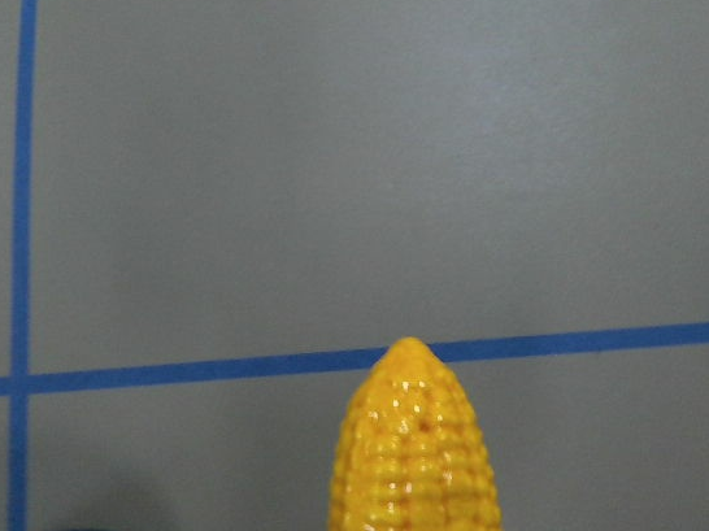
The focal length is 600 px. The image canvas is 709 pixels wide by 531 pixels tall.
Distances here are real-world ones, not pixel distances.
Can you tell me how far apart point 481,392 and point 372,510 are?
165 millimetres

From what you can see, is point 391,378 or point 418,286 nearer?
point 391,378

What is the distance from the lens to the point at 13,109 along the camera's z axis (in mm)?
343

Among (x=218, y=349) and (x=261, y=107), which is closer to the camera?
(x=218, y=349)

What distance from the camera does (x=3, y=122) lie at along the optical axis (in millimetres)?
342

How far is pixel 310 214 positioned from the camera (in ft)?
1.027

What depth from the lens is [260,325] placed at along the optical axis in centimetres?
30.3

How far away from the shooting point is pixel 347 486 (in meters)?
0.138

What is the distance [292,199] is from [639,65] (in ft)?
0.639

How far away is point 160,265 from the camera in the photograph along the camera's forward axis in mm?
315

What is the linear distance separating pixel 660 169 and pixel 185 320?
0.828 feet

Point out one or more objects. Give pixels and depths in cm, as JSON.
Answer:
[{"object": "corn", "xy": [417, 479], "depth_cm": 13.2}]

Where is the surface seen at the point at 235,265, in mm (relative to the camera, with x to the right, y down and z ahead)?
(-61, 0, 311)

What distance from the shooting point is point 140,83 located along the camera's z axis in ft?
1.110

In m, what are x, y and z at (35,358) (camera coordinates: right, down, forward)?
(-0.165, 0.048, 0.310)

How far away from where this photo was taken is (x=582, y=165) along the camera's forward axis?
304 mm

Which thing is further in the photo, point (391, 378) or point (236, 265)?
point (236, 265)

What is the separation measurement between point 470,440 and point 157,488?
0.672 feet
